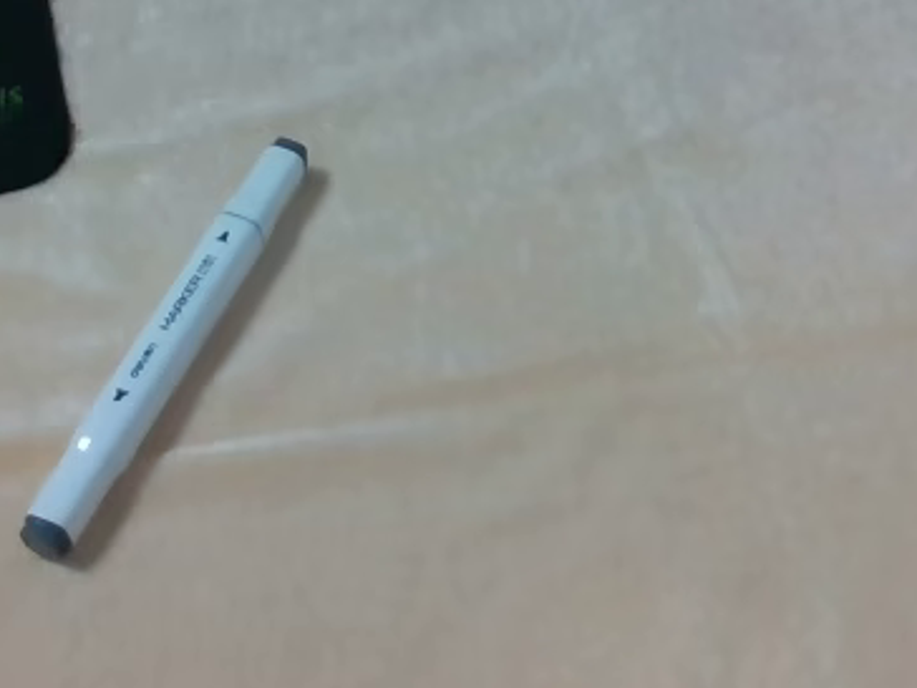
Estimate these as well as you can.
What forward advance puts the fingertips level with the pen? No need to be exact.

roughly 26 cm

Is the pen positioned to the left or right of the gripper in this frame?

left

